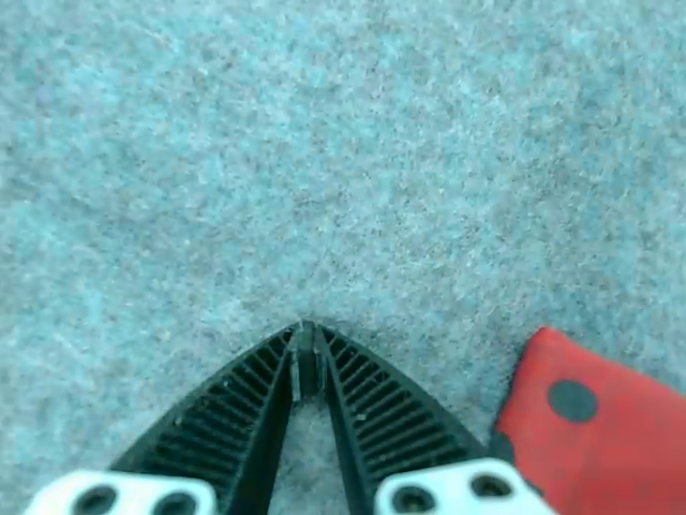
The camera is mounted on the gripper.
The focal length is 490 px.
Which of the point at x=445, y=427 and the point at x=119, y=277 is at the greater distance from the camera?
A: the point at x=119, y=277 B: the point at x=445, y=427
A: the point at x=119, y=277
Along the viewing direction, how far away is the point at x=189, y=385?
A: 3 cm B: 5 cm C: 8 cm D: 12 cm
D: 12 cm
I want to know how far the point at x=523, y=384 is from the camera.
A: 12 cm B: 21 cm
A: 12 cm
Give me the range from the camera to the point at x=195, y=117.
A: 7 cm B: 2 cm C: 12 cm D: 4 cm
C: 12 cm
depth from camera for the point at x=254, y=233
A: 12 cm B: 3 cm C: 4 cm D: 7 cm
A: 12 cm
Where along the depth axis is the point at x=74, y=406, counting from the camera?
A: 12 cm B: 1 cm C: 5 cm D: 3 cm
A: 12 cm
How long would a straight line from the point at x=119, y=277 to the point at x=445, y=427 be?
A: 8 cm B: 14 cm
A: 8 cm
